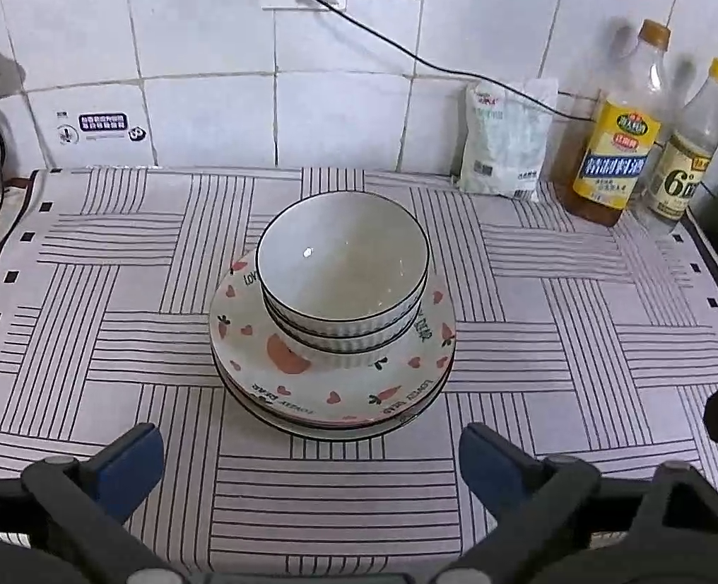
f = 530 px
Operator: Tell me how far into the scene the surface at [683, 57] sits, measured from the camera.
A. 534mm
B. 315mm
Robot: A
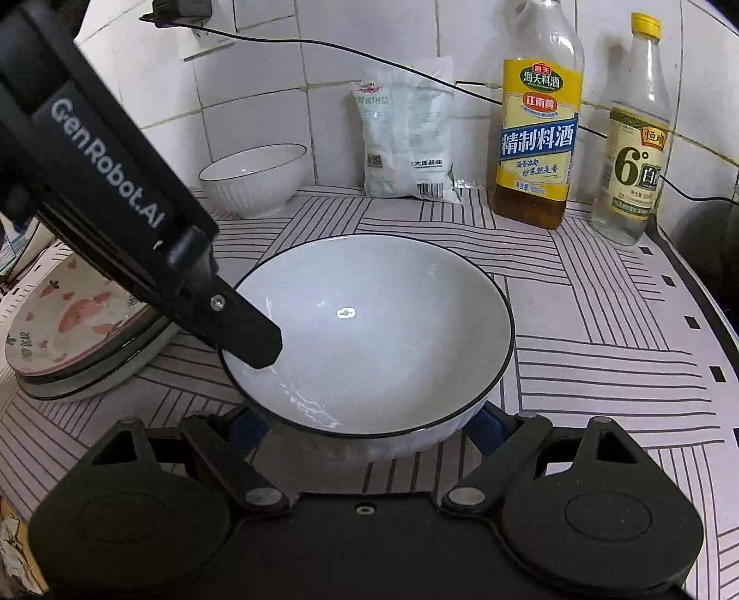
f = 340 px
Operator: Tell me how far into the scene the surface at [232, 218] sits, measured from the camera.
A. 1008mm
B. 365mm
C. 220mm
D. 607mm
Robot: B
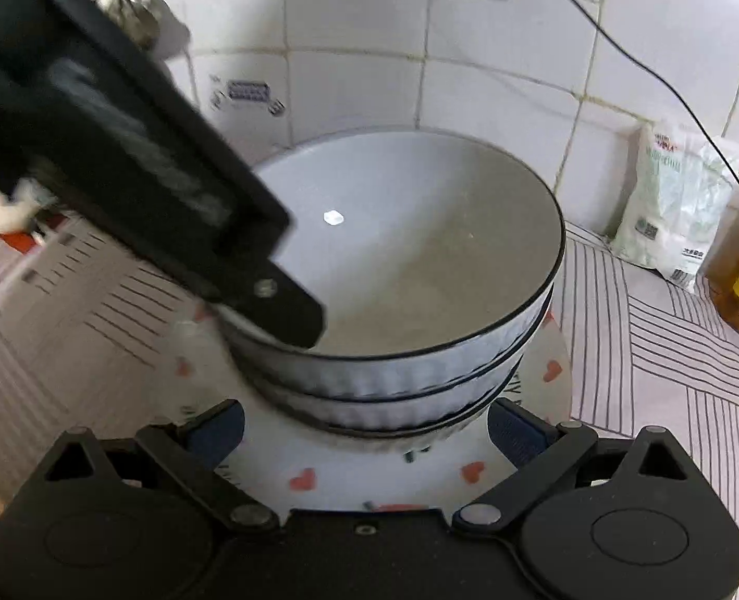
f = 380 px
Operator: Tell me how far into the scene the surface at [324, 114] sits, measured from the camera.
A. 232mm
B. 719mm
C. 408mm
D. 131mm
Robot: C
